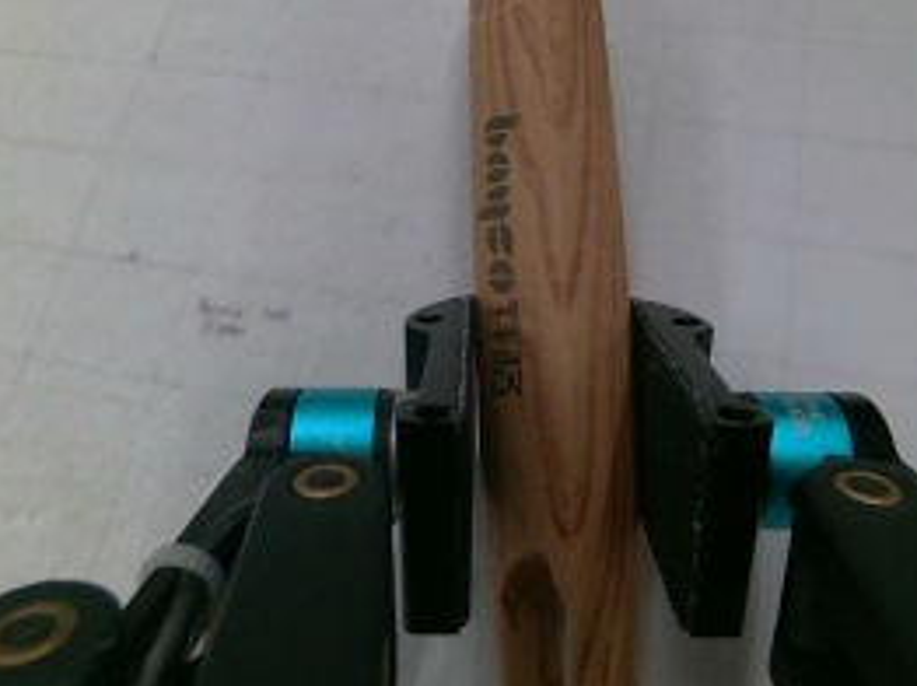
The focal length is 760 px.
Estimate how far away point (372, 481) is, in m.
0.064
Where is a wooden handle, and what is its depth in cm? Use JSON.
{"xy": [547, 215], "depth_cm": 9.0}
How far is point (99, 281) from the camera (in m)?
0.130
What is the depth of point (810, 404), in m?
0.074
